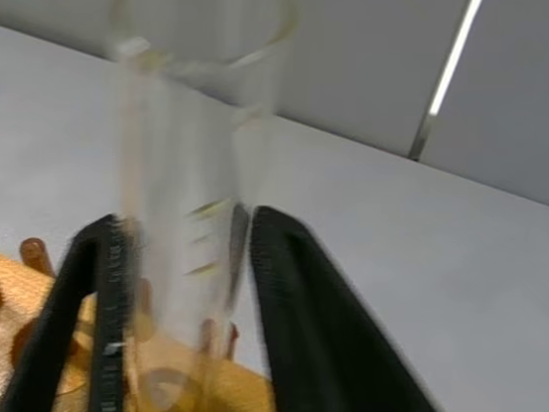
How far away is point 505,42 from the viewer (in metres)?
0.279

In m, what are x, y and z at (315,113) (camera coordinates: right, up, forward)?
(0.018, 0.045, 0.339)

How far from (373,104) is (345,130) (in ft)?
0.071

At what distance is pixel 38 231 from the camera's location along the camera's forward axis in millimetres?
276

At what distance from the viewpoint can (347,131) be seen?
33.8 cm

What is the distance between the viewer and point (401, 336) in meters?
0.265

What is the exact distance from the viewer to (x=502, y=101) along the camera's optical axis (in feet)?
0.970

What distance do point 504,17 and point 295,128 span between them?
10.6 centimetres

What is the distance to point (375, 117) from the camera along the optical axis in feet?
1.070

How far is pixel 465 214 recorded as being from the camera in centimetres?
31.3

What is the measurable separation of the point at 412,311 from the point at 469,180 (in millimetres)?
84

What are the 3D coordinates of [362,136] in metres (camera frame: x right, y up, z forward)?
(0.041, 0.033, 0.337)

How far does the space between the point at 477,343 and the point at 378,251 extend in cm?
5.4

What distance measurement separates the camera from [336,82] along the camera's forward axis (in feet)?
1.057

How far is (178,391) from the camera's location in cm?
13.0

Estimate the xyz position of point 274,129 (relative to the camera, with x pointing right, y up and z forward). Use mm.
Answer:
(-2, 38, 339)

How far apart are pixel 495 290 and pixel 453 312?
0.023m

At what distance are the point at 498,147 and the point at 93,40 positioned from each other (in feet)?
0.712
